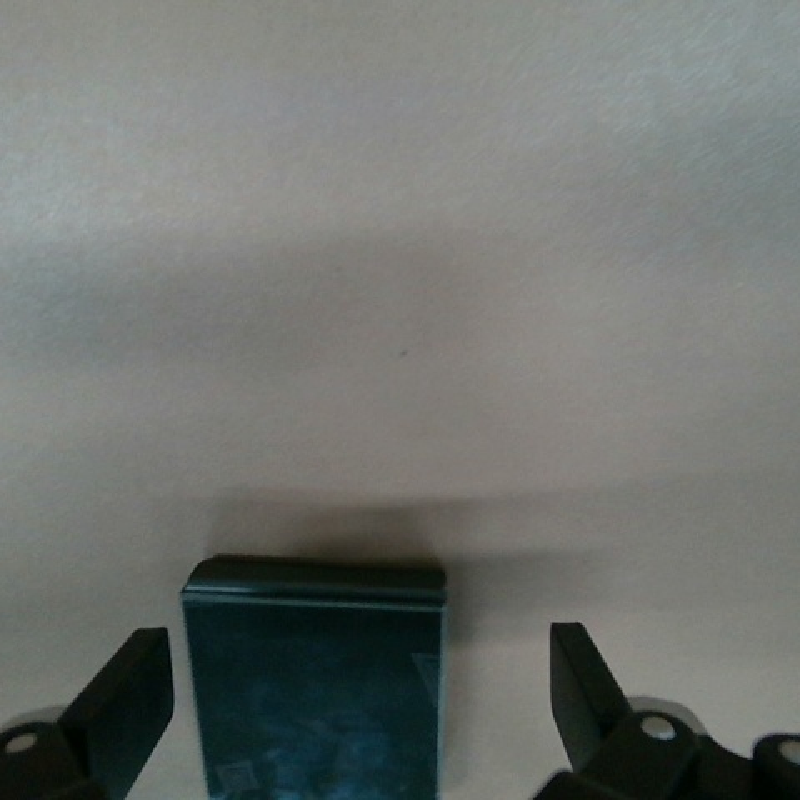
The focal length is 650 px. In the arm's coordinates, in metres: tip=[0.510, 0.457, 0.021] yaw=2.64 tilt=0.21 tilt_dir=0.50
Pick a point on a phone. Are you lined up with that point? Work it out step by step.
Phone: at (314, 675)
Going straight down, the gripper lands at: (363, 630)
Gap right in the picture ~ -0.013 m
Gap up in the picture ~ -0.015 m
Picture right, in the arm's axes = (cos(yaw), sin(yaw)) = (cos(2.64), sin(2.64)) = (-0.877, 0.481)
Picture up, in the arm's axes = (-sin(yaw), cos(yaw)) = (-0.481, -0.877)
Move = gap right * picture right + gap up * picture up = -0.013 * (-0.877, 0.481) + (-0.015) * (-0.481, -0.877) = (0.019, 0.007) m
Goal = tip + move = (0.510, 0.457) + (0.019, 0.007) = (0.529, 0.464) m
Length of the move = sqrt(0.019**2 + 0.007**2) = 0.02025 m
Lined up (within 0.02 m)? 0.02025 >= 0.02, so no
